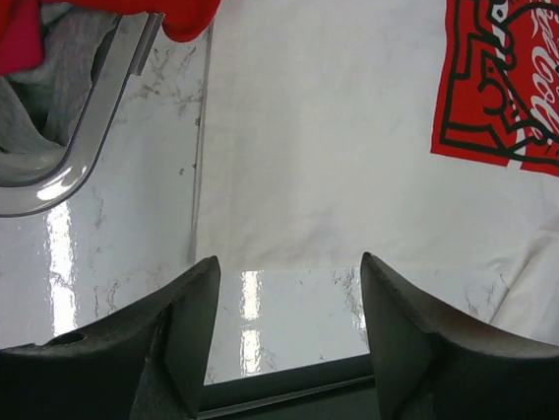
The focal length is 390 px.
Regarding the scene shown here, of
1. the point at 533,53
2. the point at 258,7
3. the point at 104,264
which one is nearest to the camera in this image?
the point at 104,264

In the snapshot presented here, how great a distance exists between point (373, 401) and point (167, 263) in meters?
0.254

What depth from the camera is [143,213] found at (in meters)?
0.295

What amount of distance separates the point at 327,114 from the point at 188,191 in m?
0.140

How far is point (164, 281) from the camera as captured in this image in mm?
304

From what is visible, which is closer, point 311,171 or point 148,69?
point 148,69

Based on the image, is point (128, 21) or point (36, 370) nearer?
point (36, 370)

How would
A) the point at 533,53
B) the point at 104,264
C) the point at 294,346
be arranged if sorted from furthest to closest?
the point at 533,53 > the point at 294,346 > the point at 104,264

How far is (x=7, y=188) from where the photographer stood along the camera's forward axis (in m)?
0.188

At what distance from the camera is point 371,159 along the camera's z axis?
0.365 meters

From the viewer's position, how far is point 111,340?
7.2 centimetres

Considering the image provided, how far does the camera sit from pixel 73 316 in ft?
0.926

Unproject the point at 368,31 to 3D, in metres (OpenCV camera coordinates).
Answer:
(0.082, -0.165, 0.354)

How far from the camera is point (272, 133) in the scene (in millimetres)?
328

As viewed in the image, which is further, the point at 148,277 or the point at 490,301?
the point at 490,301

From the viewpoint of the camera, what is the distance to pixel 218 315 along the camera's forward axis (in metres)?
0.322

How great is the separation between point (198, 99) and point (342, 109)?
130 mm

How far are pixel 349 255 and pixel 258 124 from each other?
0.148m

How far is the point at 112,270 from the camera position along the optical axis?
290 millimetres

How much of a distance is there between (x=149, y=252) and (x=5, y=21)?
16.6 centimetres

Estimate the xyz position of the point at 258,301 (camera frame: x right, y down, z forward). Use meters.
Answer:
(-0.018, 0.079, 0.335)

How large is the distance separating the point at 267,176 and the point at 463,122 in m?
0.227

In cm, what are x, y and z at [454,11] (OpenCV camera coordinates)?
(17.9, -20.3, 38.9)
